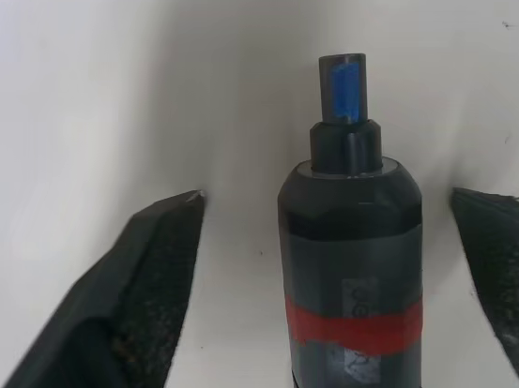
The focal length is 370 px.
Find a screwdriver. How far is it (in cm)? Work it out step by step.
Pixel: (350, 251)
Edge pixels: (279, 223), (421, 222)
Span in pixels = sqrt((421 - 279)**2 + (223 - 222)**2) = 142 px
True span ~ 3.2 cm
Depth = focal length * true span / span in pixels = 370 * 3.2 / 142 = 8.3 cm
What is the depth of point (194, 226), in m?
0.091
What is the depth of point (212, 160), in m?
0.098
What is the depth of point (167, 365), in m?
0.074
